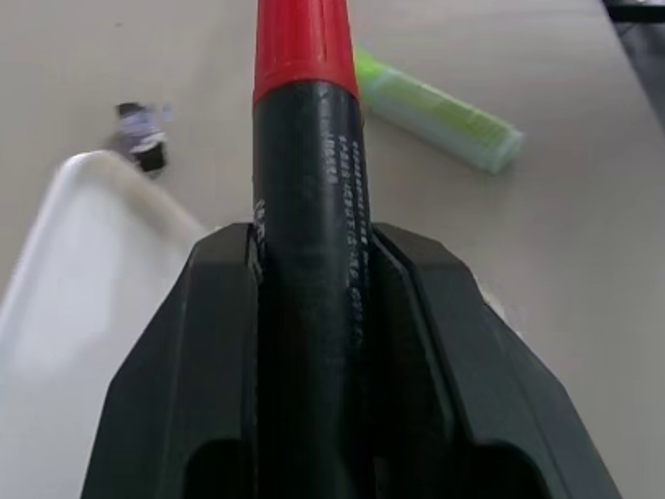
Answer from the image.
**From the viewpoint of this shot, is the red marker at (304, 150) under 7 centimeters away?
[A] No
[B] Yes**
[A]

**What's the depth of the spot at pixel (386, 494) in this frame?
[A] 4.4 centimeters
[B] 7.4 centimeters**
[B]

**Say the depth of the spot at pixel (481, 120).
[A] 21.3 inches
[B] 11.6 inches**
[B]

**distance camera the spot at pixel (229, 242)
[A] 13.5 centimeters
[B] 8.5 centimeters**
[B]

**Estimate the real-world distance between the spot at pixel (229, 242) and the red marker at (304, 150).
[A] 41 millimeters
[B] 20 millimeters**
[B]

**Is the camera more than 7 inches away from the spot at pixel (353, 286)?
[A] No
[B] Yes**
[A]

